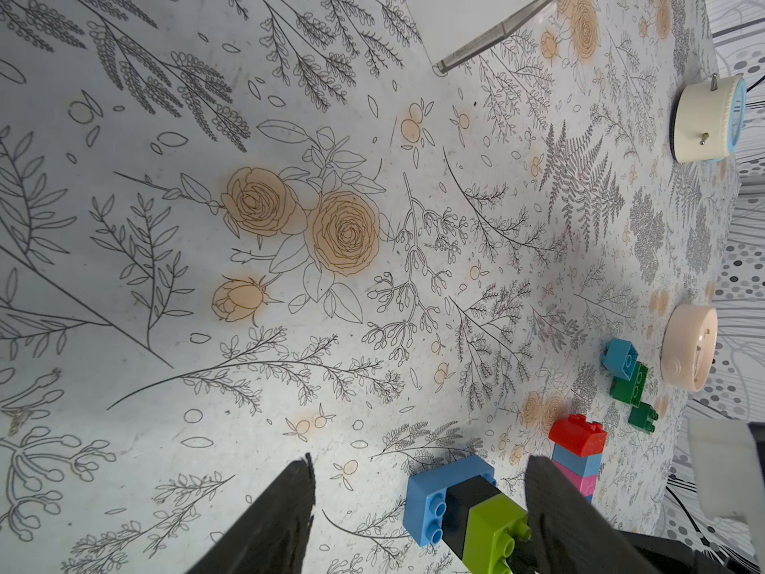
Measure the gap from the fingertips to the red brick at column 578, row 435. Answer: Around 26.3 centimeters to the red brick at column 578, row 435.
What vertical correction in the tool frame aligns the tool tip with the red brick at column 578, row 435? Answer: Move the gripper 15.9 centimeters down.
